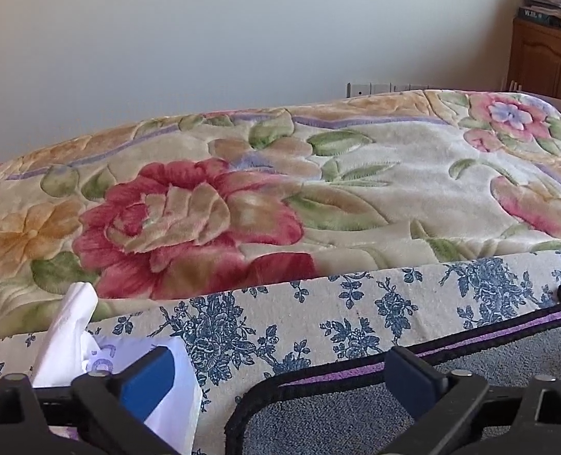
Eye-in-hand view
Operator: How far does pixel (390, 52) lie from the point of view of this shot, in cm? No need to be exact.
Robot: 134 cm
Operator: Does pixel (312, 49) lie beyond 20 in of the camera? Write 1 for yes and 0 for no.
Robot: 1
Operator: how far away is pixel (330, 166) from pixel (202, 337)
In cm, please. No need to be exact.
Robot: 33 cm
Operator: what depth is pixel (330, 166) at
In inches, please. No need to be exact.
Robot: 21 in
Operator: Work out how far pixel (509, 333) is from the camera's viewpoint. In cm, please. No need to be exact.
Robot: 24 cm
